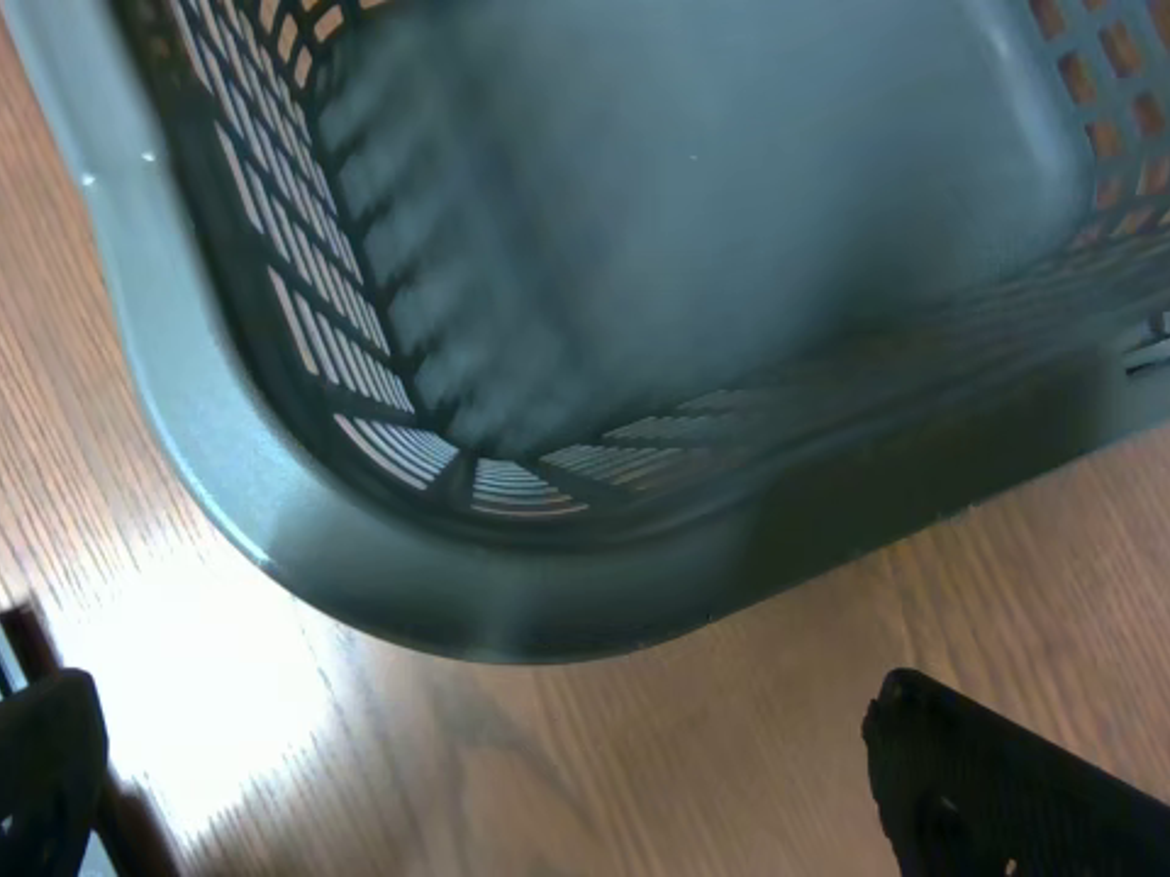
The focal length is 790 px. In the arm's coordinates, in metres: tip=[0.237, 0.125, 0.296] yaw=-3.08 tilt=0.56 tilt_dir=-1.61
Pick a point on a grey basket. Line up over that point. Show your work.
Grey basket: at (427, 561)
Going straight down, the gripper lands at: (457, 659)
Error right in the image ≈ -0.005 m
Error up in the image ≈ 0.017 m
Image right, in the arm's axes = (cos(yaw), sin(yaw)) = (cos(-3.08), sin(-3.08)) = (-0.998, -0.062)
Image up, in the arm's axes = (-sin(yaw), cos(yaw)) = (0.062, -0.998)
Move = error right × image right + error up × image up = -0.005 × (-0.998, -0.062) + 0.017 × (0.062, -0.998) = (0.006, -0.017) m
Goal = tip + move = (0.237, 0.125) + (0.006, -0.017) = (0.243, 0.108) m
Length of the move = √(0.006² + (-0.017)²) = 0.018 m
Lined up to begin with (within 0.02 m)? 0.018 < 0.02, so yes
